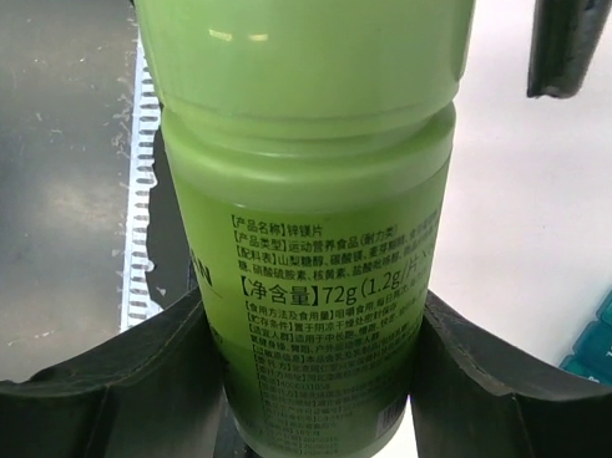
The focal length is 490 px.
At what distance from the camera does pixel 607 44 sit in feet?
1.089

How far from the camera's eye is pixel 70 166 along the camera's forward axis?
18.13 inches

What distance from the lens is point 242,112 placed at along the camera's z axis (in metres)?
0.062

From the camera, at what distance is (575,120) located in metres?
0.339

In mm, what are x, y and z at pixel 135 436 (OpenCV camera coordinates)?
(-26, 32, 76)

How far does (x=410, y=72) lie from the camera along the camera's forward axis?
61mm

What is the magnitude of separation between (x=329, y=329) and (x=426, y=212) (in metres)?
0.026

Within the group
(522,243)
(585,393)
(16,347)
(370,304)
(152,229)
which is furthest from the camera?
(16,347)

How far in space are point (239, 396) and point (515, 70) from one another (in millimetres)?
332

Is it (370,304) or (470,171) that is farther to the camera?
(470,171)

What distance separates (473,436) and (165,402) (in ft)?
0.176

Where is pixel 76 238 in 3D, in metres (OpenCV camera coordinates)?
(-0.212, 0.009, 0.459)

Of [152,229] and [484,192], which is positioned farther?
[152,229]

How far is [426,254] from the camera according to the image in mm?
89

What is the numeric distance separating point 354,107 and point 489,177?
0.324 metres

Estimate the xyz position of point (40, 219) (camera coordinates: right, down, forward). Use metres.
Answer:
(-0.252, -0.009, 0.471)

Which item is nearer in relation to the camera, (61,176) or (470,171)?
(470,171)

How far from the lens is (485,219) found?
1.175ft

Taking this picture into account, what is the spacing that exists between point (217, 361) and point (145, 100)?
0.366 metres

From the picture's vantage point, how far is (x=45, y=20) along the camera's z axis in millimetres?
467

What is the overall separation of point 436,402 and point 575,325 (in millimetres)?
293

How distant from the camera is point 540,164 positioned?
0.346m

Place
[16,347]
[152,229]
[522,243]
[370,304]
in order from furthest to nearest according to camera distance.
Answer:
[16,347], [152,229], [522,243], [370,304]
